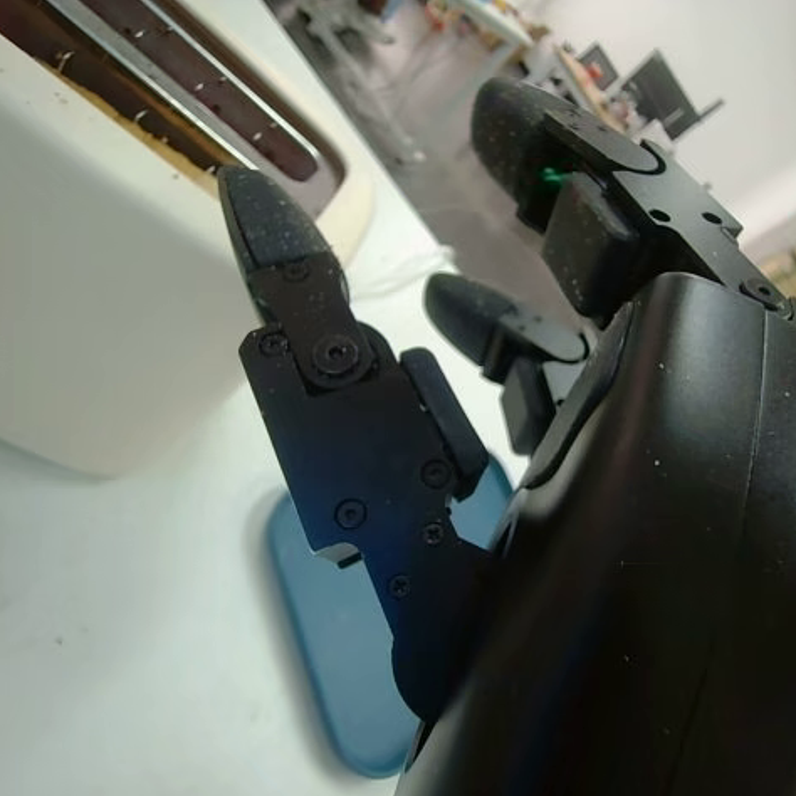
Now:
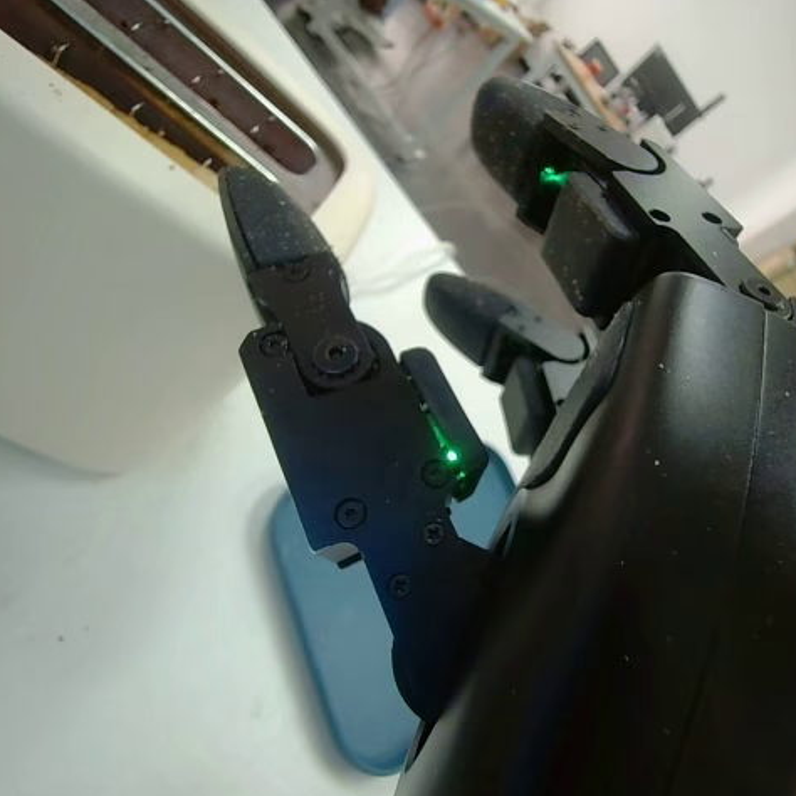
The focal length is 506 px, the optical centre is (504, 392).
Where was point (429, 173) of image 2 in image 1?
[428, 176]
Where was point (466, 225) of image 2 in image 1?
[466, 227]
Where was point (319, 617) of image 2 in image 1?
[317, 620]
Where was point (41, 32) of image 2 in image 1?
[45, 40]
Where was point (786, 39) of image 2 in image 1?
[785, 45]
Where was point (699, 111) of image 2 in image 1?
[698, 116]
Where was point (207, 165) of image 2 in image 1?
[210, 172]
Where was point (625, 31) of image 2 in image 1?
[624, 34]
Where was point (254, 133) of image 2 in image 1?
[256, 140]
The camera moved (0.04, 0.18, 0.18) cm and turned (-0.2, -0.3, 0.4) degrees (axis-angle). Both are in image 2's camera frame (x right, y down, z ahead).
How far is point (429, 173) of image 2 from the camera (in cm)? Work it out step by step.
In image 1: (428, 176)
Lens distortion: small
Corrected for the turn = (428, 176) rotated by (0.2, 0.3, -0.4) degrees = (429, 175)
Parallax in y = 175 − 173 = 2 px, too small to triangulate
Estimated depth ≈ 285.7 cm
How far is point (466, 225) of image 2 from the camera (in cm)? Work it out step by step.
In image 1: (466, 227)
Lens distortion: small
Corrected for the turn = (466, 227) rotated by (0.2, 0.3, -0.4) degrees = (467, 225)
Parallax in x = 467 − 466 = 1 px, too small to triangulate
Estimated depth ≈ 283.3 cm
